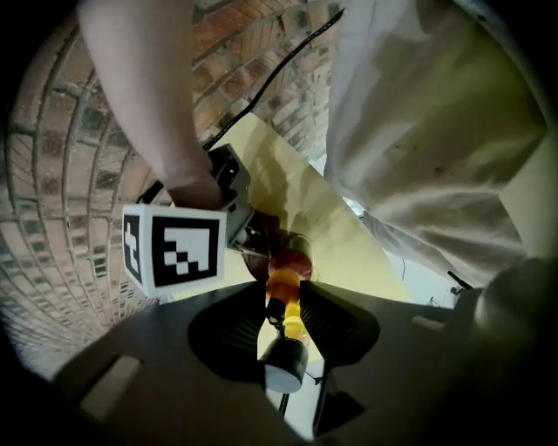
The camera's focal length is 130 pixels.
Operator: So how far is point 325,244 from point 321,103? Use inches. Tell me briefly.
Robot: Straight-line distance, point 325,244 to point 321,103: 21 inches.
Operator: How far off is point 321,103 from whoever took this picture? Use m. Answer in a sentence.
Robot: The distance from the camera to point 321,103 is 0.39 meters.
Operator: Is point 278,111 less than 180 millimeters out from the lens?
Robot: no
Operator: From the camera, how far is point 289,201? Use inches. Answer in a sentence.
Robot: From the viewpoint of this photo, point 289,201 is 10 inches away.
